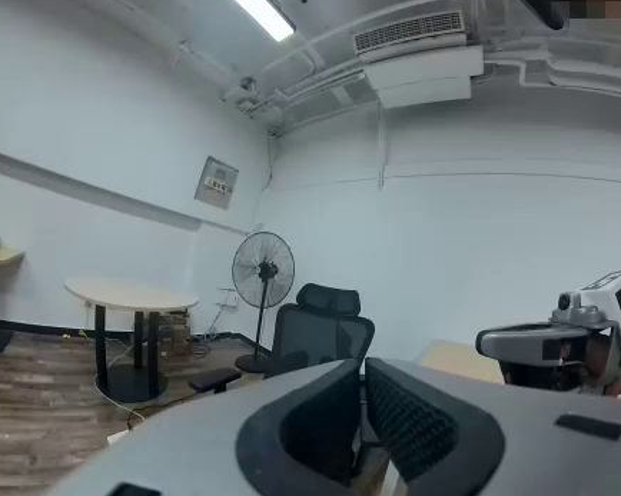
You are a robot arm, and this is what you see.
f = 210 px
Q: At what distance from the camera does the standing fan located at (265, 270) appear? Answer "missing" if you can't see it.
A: about 224 cm
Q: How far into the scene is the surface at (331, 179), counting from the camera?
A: about 237 cm
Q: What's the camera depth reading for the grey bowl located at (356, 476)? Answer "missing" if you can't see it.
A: missing
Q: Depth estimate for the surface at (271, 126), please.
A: about 302 cm
